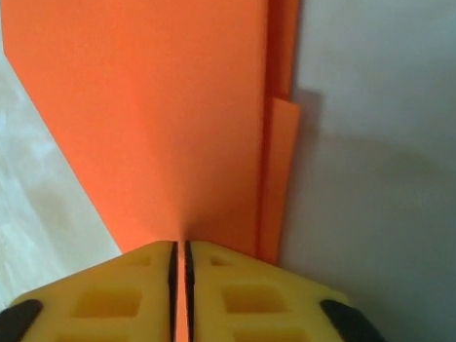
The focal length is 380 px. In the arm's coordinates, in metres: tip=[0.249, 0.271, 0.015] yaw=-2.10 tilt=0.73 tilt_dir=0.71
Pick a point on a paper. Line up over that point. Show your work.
Paper: at (152, 43)
Spot straight below the gripper: (192, 253)
Gap right in the picture ~ -0.008 m
Gap up in the picture ~ 0.052 m
Picture right, in the arm's axes = (cos(yaw), sin(yaw)) = (cos(-2.10), sin(-2.10)) = (-0.505, -0.863)
Picture up, in the arm's axes = (-sin(yaw), cos(yaw)) = (0.863, -0.505)
Move = gap right * picture right + gap up * picture up = -0.008 * (-0.505, -0.863) + 0.052 * (0.863, -0.505) = (0.049, -0.019) m
Goal = tip + move = (0.249, 0.271) + (0.049, -0.019) = (0.298, 0.252) m
Length of the move = sqrt(0.049**2 + (-0.019)**2) = 0.053 m
Lined up before moving (within 0.02 m)? 0.053 >= 0.02, so no
